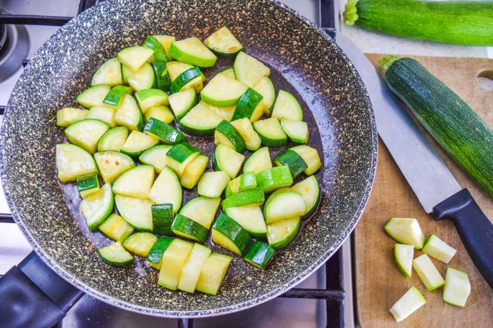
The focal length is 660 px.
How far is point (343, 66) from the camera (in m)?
0.555
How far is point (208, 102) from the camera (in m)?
0.554
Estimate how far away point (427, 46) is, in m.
0.644
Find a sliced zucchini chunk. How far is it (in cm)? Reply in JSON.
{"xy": [174, 263], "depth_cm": 47.0}
